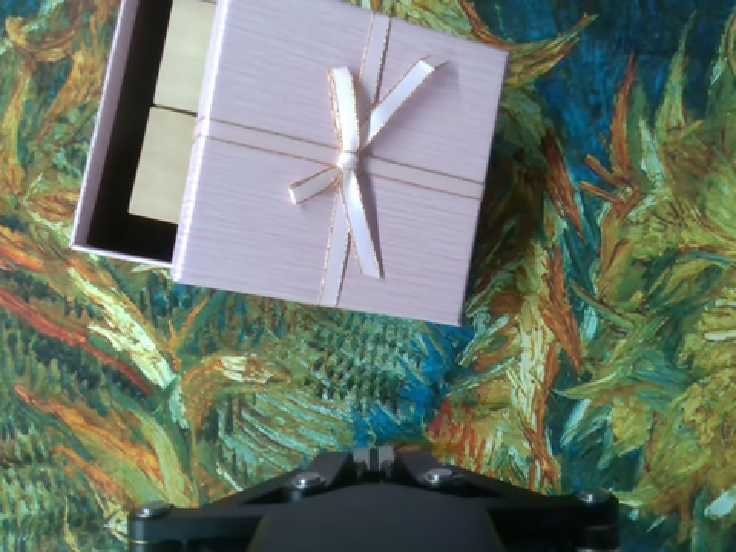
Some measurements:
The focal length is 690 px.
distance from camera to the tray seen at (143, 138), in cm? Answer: 37.2 centimetres
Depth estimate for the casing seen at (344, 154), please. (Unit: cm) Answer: 34.4 centimetres
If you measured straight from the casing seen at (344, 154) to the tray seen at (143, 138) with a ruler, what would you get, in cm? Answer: 11.2 centimetres
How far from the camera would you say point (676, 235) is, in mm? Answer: 422 millimetres
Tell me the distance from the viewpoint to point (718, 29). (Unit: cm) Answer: 42.4 centimetres
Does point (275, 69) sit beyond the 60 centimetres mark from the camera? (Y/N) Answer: N
